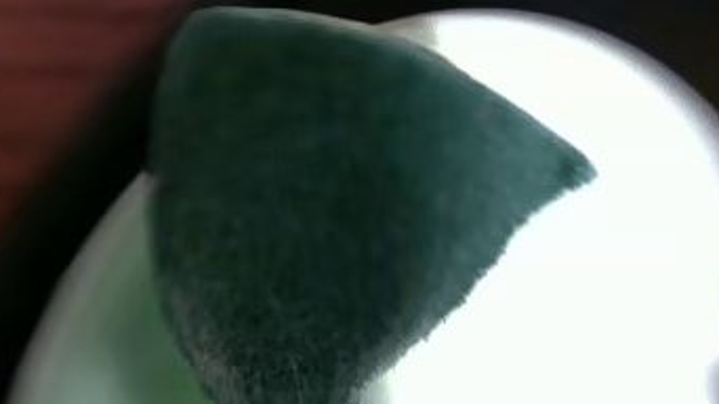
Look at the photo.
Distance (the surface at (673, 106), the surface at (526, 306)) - 6.4 centimeters
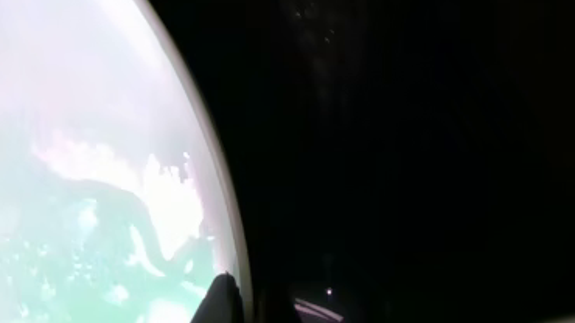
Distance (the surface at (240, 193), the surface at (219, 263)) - 1.6 centimeters
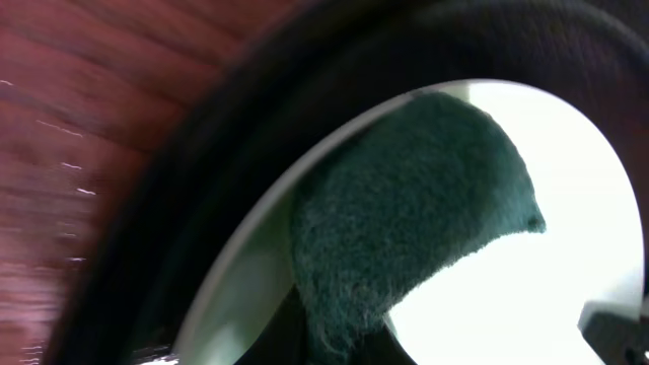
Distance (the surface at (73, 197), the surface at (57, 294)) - 2.5 centimeters
